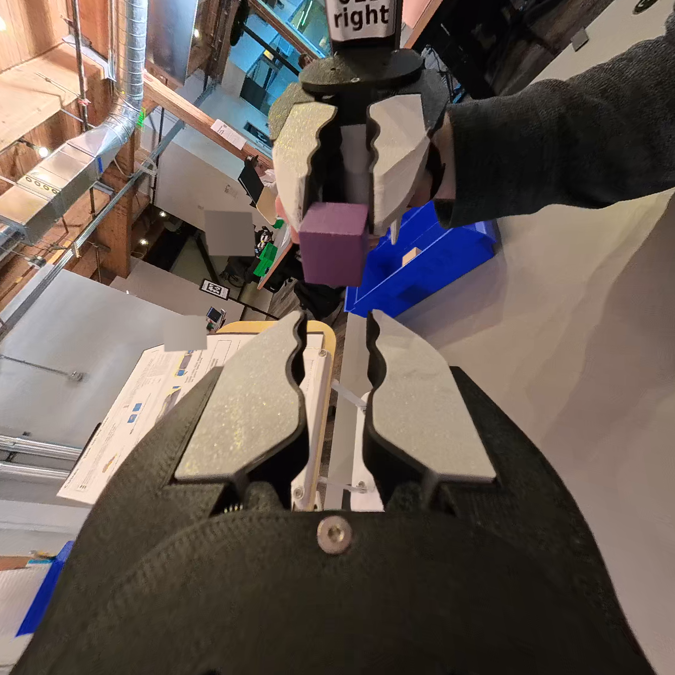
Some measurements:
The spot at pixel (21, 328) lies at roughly 346 cm from the camera.
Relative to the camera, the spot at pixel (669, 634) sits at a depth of 20 cm.
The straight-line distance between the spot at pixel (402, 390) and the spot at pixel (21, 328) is 515 cm.
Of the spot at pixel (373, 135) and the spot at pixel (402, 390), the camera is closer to the spot at pixel (402, 390).
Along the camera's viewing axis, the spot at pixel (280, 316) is 462 cm out.
